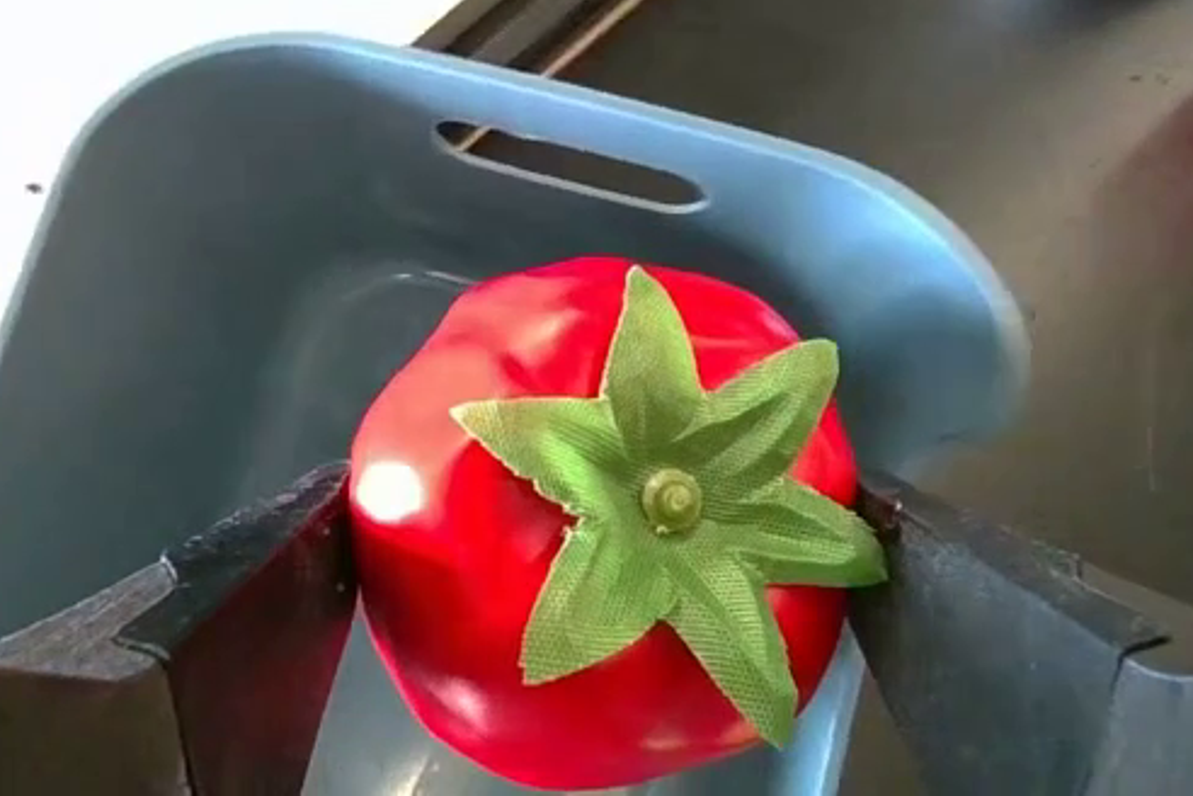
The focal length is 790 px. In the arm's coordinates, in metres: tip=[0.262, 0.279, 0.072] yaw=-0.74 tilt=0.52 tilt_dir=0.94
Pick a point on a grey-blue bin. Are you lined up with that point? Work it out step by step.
Grey-blue bin: pixel (270, 234)
Spot straight below the gripper: (603, 502)
Error right in the picture ≈ -0.066 m
Error up in the picture ≈ 0.054 m
Picture right, in the arm's axes = (cos(yaw), sin(yaw)) = (cos(-0.74), sin(-0.74)) = (0.738, -0.674)
Picture up, in the arm's axes = (-sin(yaw), cos(yaw)) = (0.674, 0.738)
Move = error right × picture right + error up × picture up = -0.066 × (0.738, -0.674) + 0.054 × (0.674, 0.738) = (-0.012, 0.084) m
Target = tip + move = (0.262, 0.279) + (-0.012, 0.084) = (0.250, 0.363) m
Distance to move = √((-0.012)² + 0.084²) = 0.085 m
Lined up (within 0.02 m)? 0.085 ≥ 0.02, so no
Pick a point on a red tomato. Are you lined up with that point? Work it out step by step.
Red tomato: pixel (459, 532)
Spot straight below the gripper: (603, 502)
Error right in the picture ≈ -0.016 m
Error up in the picture ≈ -0.003 m
Picture right, in the arm's axes = (cos(yaw), sin(yaw)) = (cos(-0.74), sin(-0.74)) = (0.738, -0.674)
Picture up, in the arm's axes = (-sin(yaw), cos(yaw)) = (0.674, 0.738)
Move = error right × picture right + error up × picture up = -0.016 × (0.738, -0.674) + (-0.003) × (0.674, 0.738) = (-0.014, 0.009) m
Target = tip + move = (0.262, 0.279) + (-0.014, 0.009) = (0.248, 0.288) m
Distance to move = √((-0.014)² + 0.009²) = 0.017 m
Lined up (within 0.02 m)? 0.017 < 0.02, so yes
